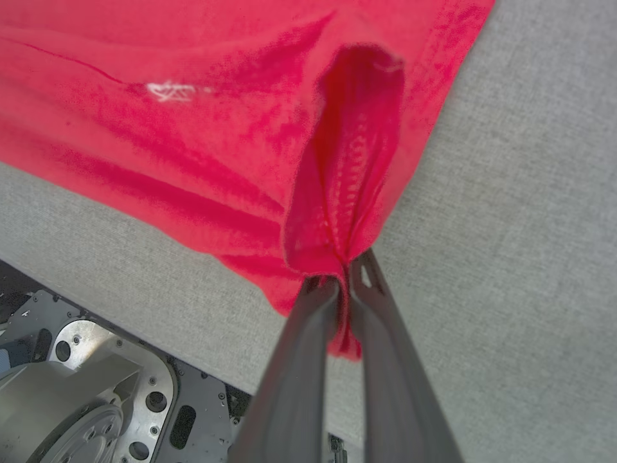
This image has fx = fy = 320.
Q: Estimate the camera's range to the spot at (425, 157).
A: Estimated at 13.1 centimetres.
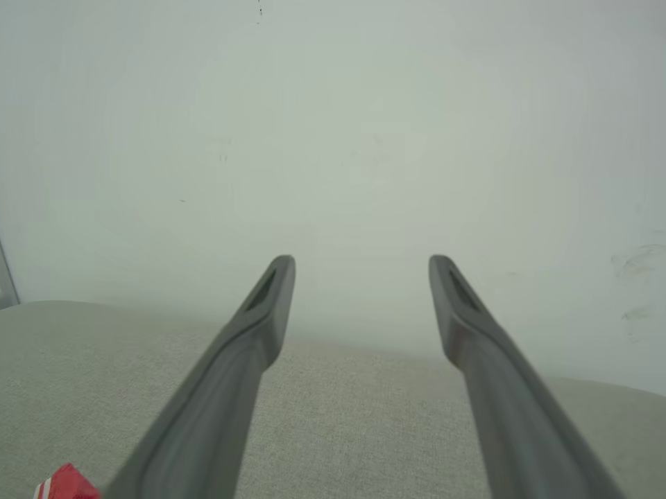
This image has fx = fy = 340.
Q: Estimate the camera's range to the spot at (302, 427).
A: Estimated at 34.5 centimetres.
